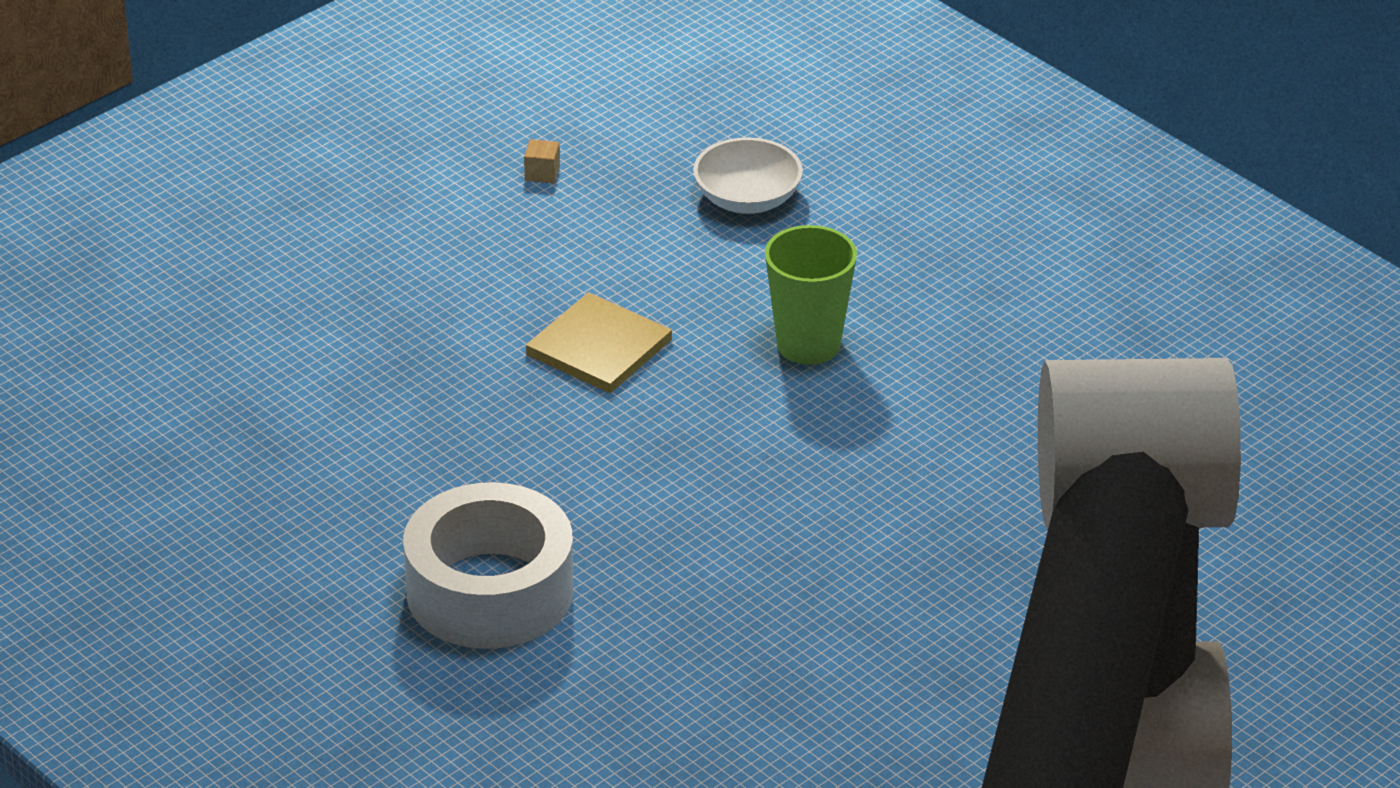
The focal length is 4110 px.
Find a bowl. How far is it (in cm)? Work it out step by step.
Position in the image: (747, 174)
Edges: (695, 176), (801, 176)
Apparent size = 801 − 695 = 106 px
Physical size ≈ 8.0 cm
Distance = focal length × physical size ÷ apparent size = 4110 × 8.0 ÷ 106 = 310.2 cm
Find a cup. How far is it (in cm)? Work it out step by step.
Position in the image: (810, 290)
Edges: (811, 225), (811, 364)
Apparent size = 364 − 225 = 139 px
Physical size ≈ 9.9 cm
Distance = focal length × physical size ÷ apparent size = 4110 × 9.9 ÷ 139 = 292.7 cm
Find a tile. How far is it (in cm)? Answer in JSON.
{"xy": [599, 342], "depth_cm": 293.3}
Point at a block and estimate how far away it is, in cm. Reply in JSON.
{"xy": [542, 161], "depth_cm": 308.3}
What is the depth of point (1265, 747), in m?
2.63
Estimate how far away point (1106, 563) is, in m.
2.30
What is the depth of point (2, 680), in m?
2.67
